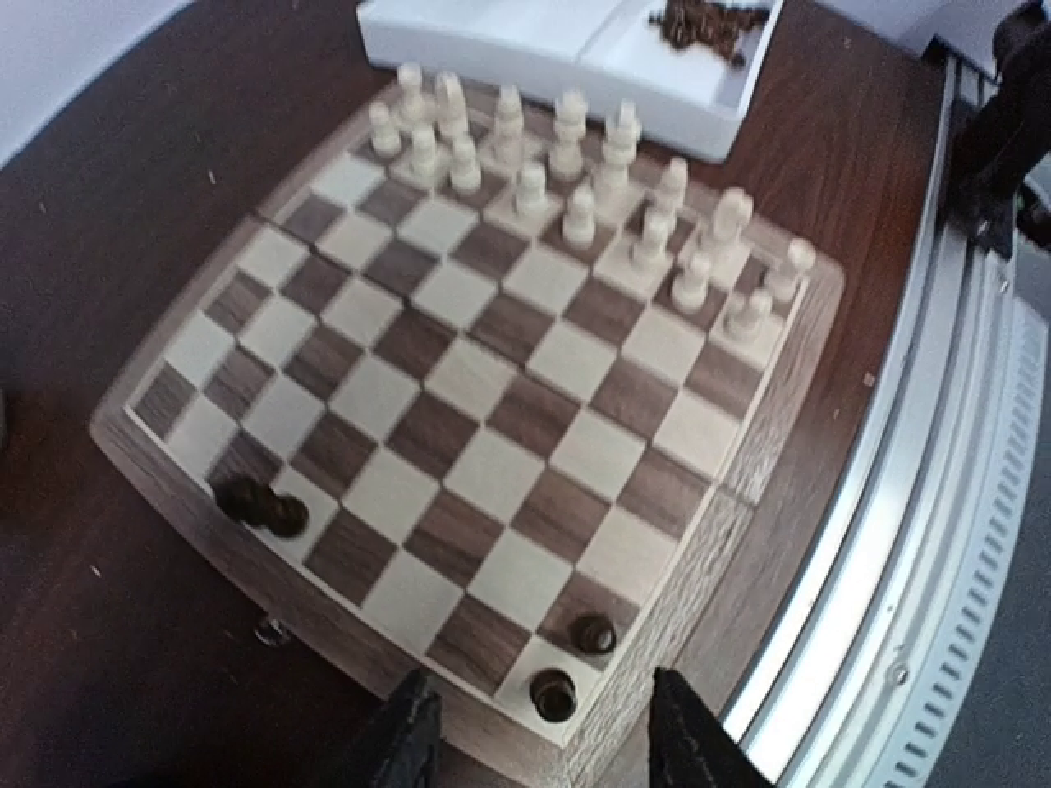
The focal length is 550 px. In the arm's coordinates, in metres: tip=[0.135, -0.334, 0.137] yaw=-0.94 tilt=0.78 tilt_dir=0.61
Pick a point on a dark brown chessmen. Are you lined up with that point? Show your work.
Dark brown chessmen: at (552, 693)
Where the gripper would land if lowered vertically: (535, 653)
Offset right in the picture ≈ 0.007 m
Offset up in the picture ≈ -0.015 m
Picture right, in the arm's axes = (cos(yaw), sin(yaw)) = (cos(-0.94), sin(-0.94)) = (0.590, -0.808)
Picture up, in the arm's axes = (-sin(yaw), cos(yaw)) = (0.808, 0.590)
Move = offset right × picture right + offset up × picture up = 0.007 × (0.590, -0.808) + (-0.015) × (0.808, 0.590) = (-0.008, -0.015) m
Goal = tip + move = (0.135, -0.334) + (-0.008, -0.015) = (0.127, -0.349) m
Distance to move = √((-0.008)² + (-0.015)²) = 0.017 m
Lined up (within 0.02 m)? 0.017 < 0.02, so yes
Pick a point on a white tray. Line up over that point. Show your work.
White tray: at (406, 33)
Where the gripper would land if lowered vertically: (535, 653)
Offset right in the picture ≈ -0.091 m
Offset up in the picture ≈ 0.355 m
Picture right, in the arm's axes = (cos(yaw), sin(yaw)) = (cos(-0.94), sin(-0.94)) = (0.590, -0.808)
Picture up, in the arm's axes = (-sin(yaw), cos(yaw)) = (0.808, 0.590)
Move = offset right × picture right + offset up × picture up = -0.091 × (0.590, -0.808) + 0.355 × (0.808, 0.590) = (0.233, 0.283) m
Goal = tip + move = (0.135, -0.334) + (0.233, 0.283) = (0.368, -0.051) m
Distance to move = √(0.233² + 0.283²) = 0.367 m
Already lined up (within 0.02 m)? 0.367 ≥ 0.02, so no
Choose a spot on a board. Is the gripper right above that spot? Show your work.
Board: at (519, 447)
Where the gripper would land if lowered vertically: (535, 653)
Offset right in the picture ≈ -0.007 m
Offset up in the picture ≈ 0.081 m
Picture right, in the arm's axes = (cos(yaw), sin(yaw)) = (cos(-0.94), sin(-0.94)) = (0.590, -0.808)
Picture up, in the arm's axes = (-sin(yaw), cos(yaw)) = (0.808, 0.590)
Move = offset right × picture right + offset up × picture up = -0.007 × (0.590, -0.808) + 0.081 × (0.808, 0.590) = (0.061, 0.053) m
Goal = tip + move = (0.135, -0.334) + (0.061, 0.053) = (0.196, -0.281) m
Distance to move = √(0.061² + 0.053²) = 0.081 m
Lined up (within 0.02 m)? 0.081 ≥ 0.02, so no
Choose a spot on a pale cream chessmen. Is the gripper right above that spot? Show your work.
Pale cream chessmen: at (385, 132)
Where the gripper would land if lowered vertically: (535, 653)
Offset right in the picture ≈ -0.084 m
Offset up in the picture ≈ 0.248 m
Picture right, in the arm's axes = (cos(yaw), sin(yaw)) = (cos(-0.94), sin(-0.94)) = (0.590, -0.808)
Picture up, in the arm's axes = (-sin(yaw), cos(yaw)) = (0.808, 0.590)
Move = offset right × picture right + offset up × picture up = -0.084 × (0.590, -0.808) + 0.248 × (0.808, 0.590) = (0.151, 0.214) m
Goal = tip + move = (0.135, -0.334) + (0.151, 0.214) = (0.286, -0.120) m
Distance to move = √(0.151² + 0.214²) = 0.262 m
Lined up (within 0.02 m)? 0.262 ≥ 0.02, so no
